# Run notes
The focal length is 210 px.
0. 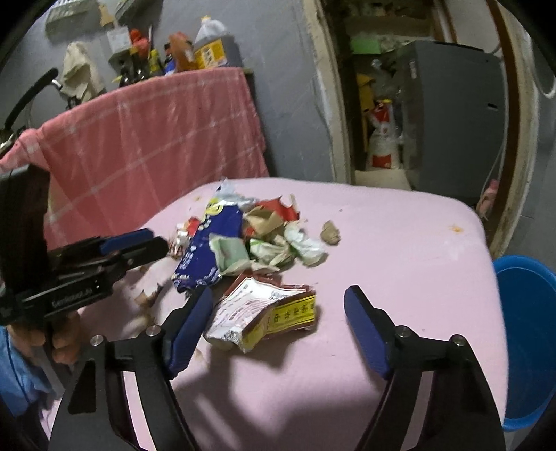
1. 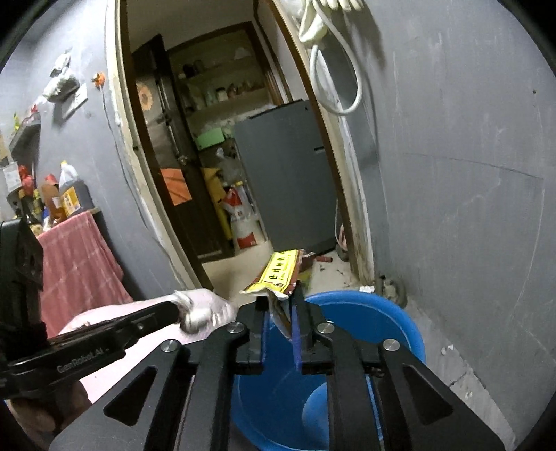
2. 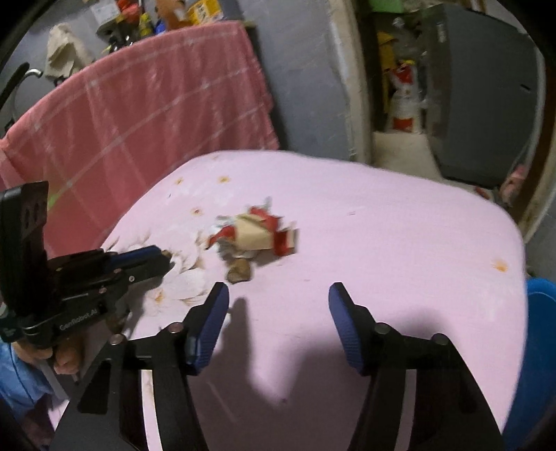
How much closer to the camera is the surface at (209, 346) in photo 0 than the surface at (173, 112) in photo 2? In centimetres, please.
18.8cm
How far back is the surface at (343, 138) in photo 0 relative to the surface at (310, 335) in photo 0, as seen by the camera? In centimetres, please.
48.8cm
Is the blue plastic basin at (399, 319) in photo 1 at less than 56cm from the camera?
yes
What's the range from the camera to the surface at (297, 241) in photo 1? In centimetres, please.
118.7cm
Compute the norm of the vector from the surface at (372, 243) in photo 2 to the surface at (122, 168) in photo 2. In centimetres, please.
35.0cm
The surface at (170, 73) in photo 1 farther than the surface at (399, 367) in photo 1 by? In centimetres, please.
111.8cm
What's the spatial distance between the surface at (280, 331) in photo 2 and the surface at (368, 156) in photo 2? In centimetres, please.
67.0cm
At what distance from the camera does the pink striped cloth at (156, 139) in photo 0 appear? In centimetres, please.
32.6cm
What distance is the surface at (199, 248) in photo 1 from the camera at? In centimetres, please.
162.3cm
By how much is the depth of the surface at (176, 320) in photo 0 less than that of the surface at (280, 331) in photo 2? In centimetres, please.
3.6cm
